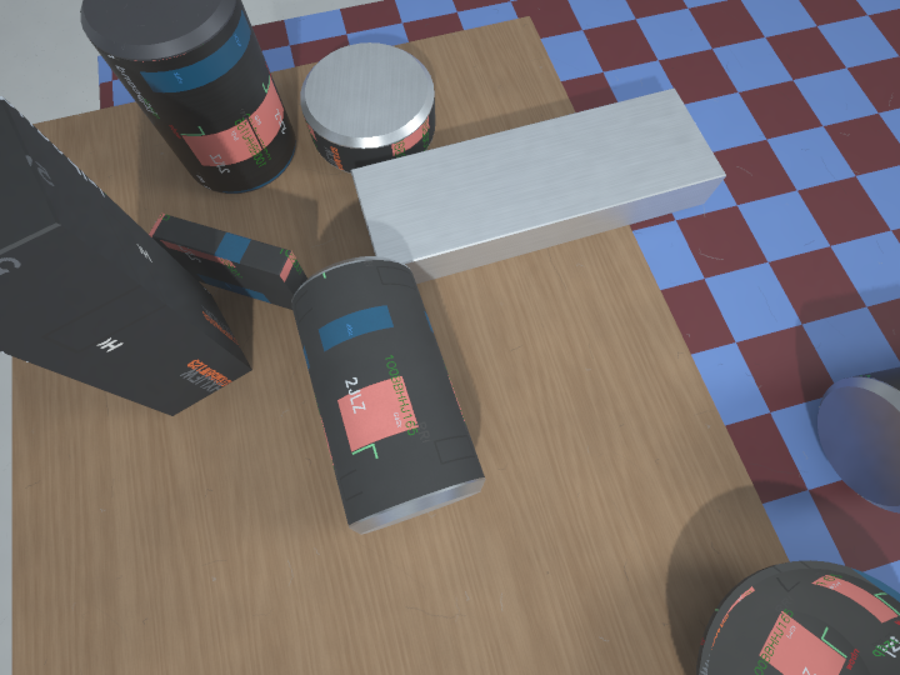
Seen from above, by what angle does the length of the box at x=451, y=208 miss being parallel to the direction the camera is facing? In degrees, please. 73 degrees
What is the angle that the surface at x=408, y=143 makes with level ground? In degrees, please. 89 degrees
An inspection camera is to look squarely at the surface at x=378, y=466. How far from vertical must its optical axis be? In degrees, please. 18 degrees
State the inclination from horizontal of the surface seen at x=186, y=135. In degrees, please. 90 degrees
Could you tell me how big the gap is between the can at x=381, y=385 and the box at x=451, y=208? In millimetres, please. 6 mm
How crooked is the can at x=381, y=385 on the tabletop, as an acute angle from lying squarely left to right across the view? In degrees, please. 71 degrees
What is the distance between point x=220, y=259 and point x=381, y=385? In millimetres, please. 114 mm
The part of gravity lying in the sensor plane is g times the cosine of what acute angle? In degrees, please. 70 degrees
